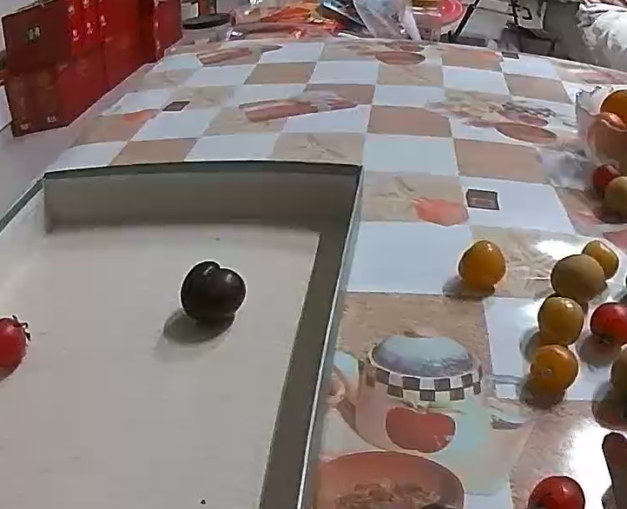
Prompt: Would you say the spot at (565, 443) lies more than 300 mm from where the camera is? True or false?
Response: False

Prompt: Compute the depth of the spot at (395, 102) in camera coordinates. (in mm)
Response: 464 mm

Prompt: please estimate depth for the spot at (433, 424)
(in mm)
Response: 191 mm

Prompt: Is the spot at (288, 89) at a shallower depth than the spot at (403, 364)? True or false?
Response: False

Prompt: Taking depth into account, what's the distance between the spot at (433, 424) and the spot at (403, 364) (mm)?
Response: 33 mm

